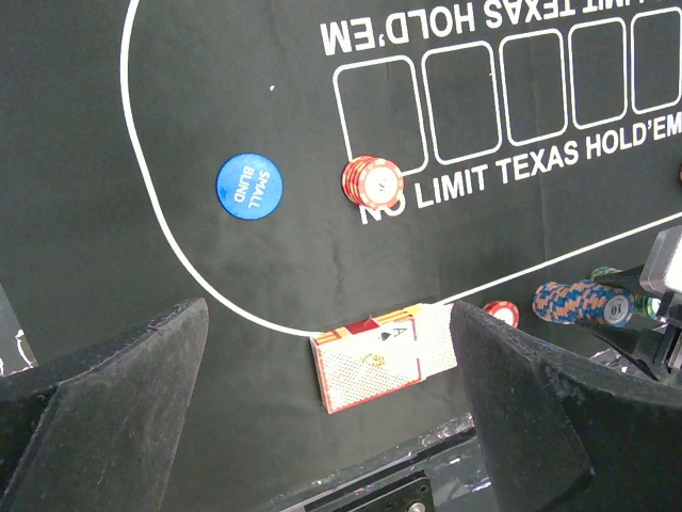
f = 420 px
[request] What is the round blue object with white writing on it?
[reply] It is a small blind button for poker.
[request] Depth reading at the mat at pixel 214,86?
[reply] 29.5 cm
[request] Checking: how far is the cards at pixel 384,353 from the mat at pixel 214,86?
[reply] 24.9 cm
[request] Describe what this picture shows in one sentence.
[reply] A gripper's two dark fingers reach over a black Texas Hold'em poker mat with cards, poker chips and a blue marker on and around it.
